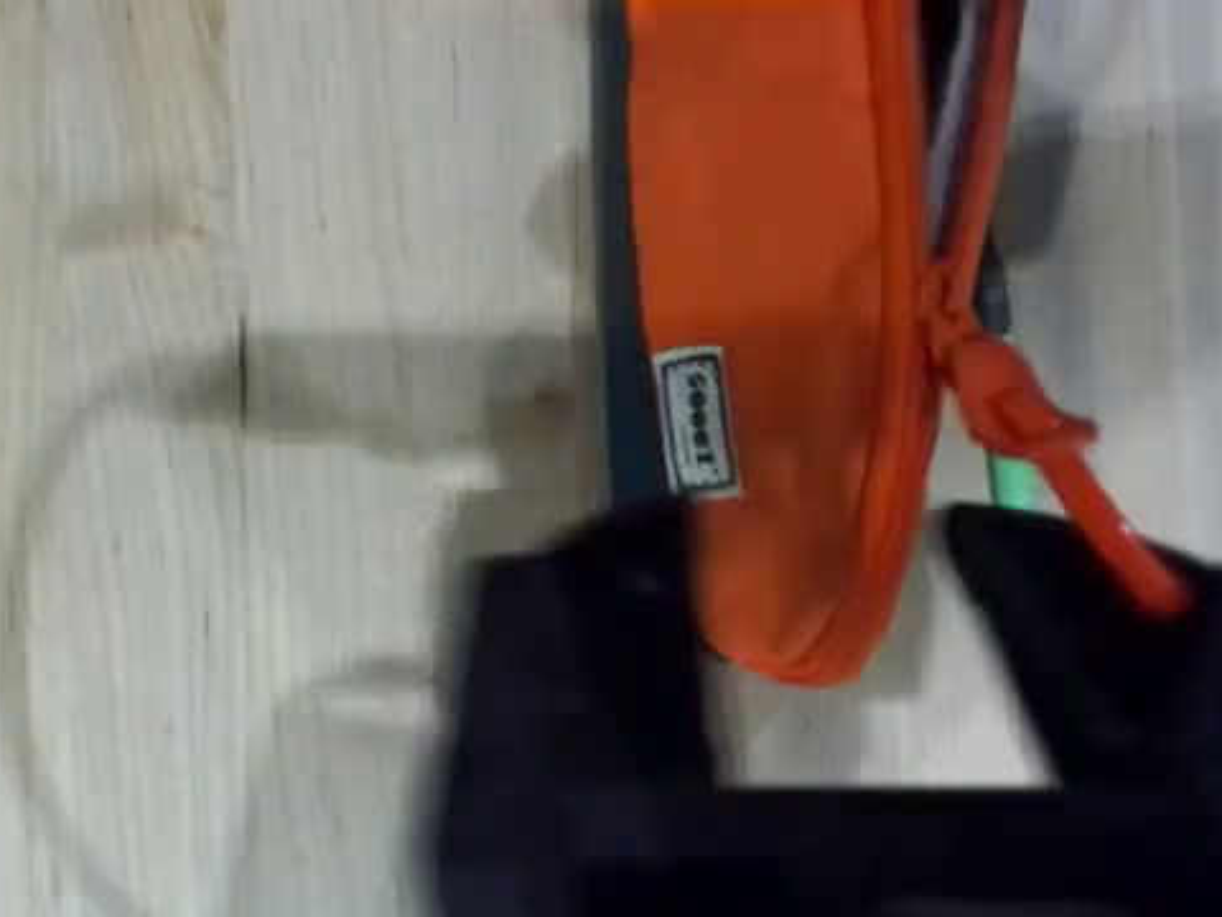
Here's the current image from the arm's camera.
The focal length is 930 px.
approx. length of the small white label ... 3.4 cm
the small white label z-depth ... 21.3 cm
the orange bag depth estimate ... 19.5 cm
